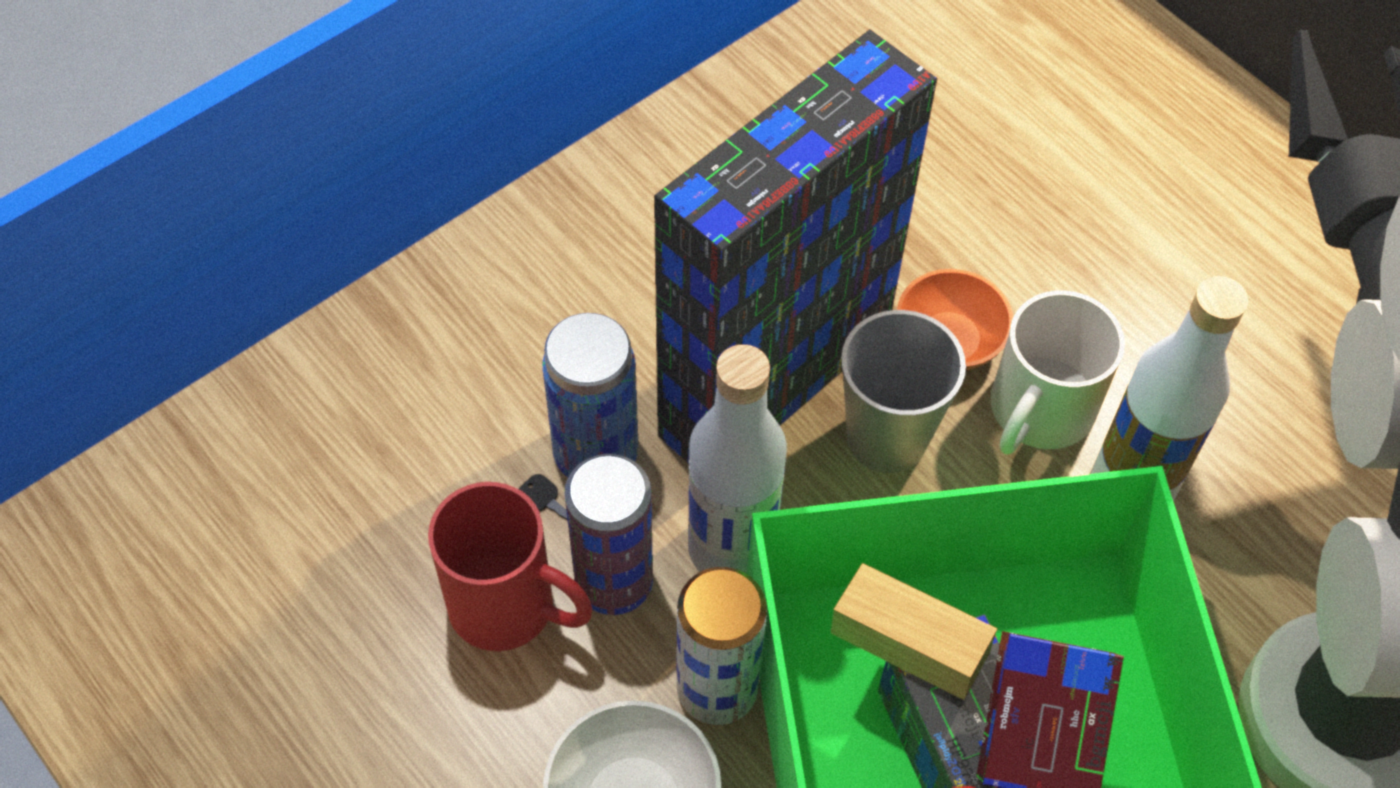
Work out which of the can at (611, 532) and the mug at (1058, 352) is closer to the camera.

the can

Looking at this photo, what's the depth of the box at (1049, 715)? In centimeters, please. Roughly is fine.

around 100 cm

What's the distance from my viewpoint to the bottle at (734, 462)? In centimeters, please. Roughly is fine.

around 104 cm

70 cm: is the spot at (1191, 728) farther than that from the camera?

yes

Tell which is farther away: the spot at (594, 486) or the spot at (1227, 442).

the spot at (1227, 442)

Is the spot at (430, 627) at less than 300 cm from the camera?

yes

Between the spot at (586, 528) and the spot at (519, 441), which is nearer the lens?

the spot at (586, 528)

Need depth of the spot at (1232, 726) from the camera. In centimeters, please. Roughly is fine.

around 101 cm

